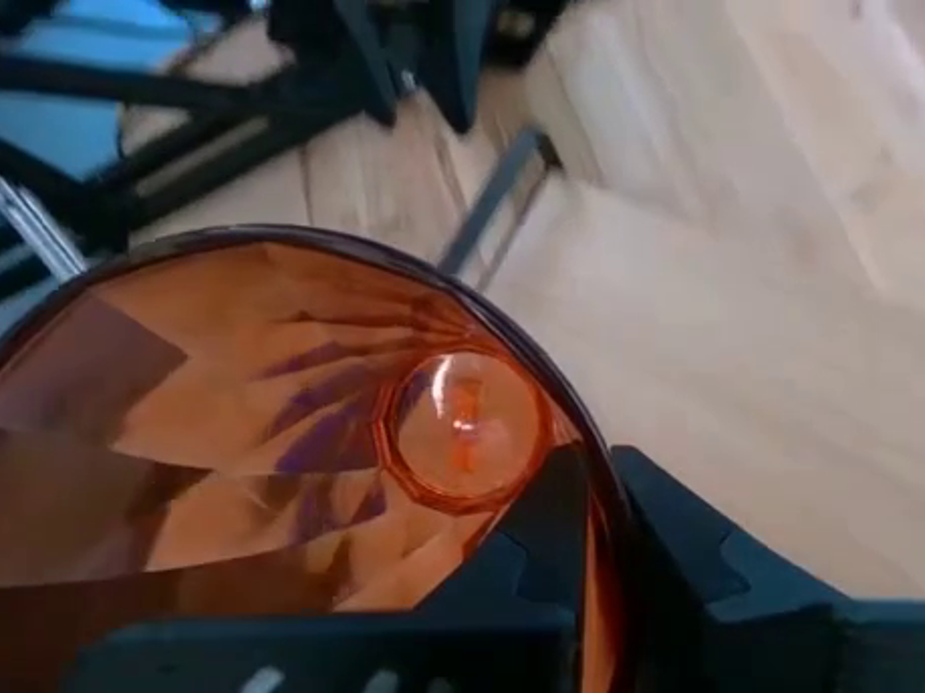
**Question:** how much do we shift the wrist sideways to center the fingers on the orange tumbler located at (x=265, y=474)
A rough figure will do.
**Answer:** left by 7 centimetres

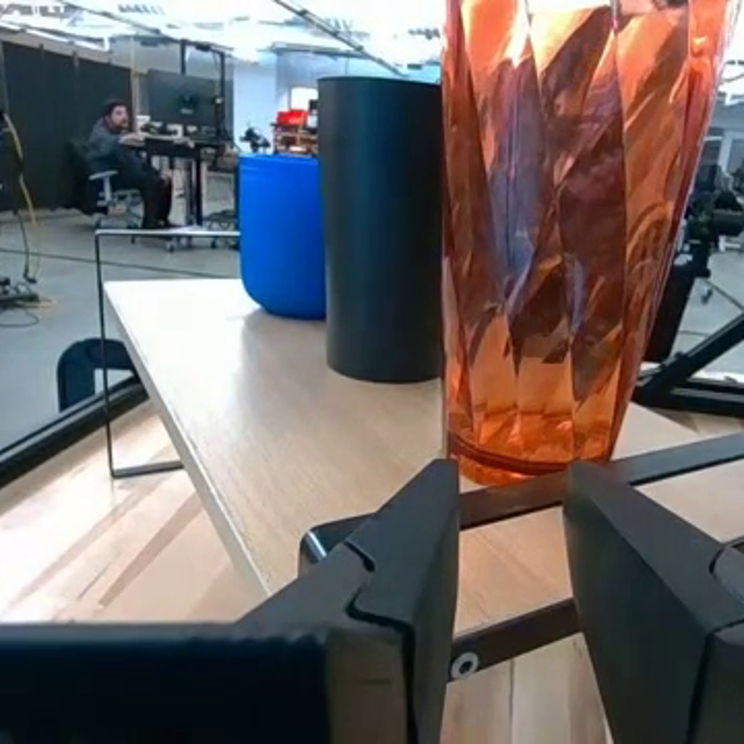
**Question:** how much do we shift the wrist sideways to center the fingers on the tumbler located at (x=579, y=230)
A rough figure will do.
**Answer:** right by 2 centimetres

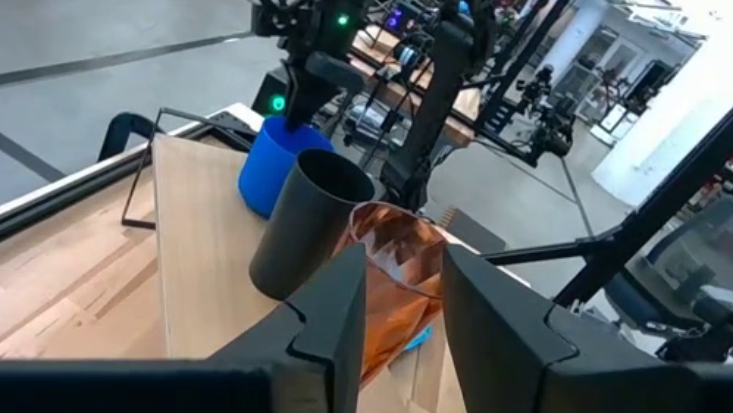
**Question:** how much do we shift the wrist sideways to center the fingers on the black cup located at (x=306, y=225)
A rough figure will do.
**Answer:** left by 6 centimetres

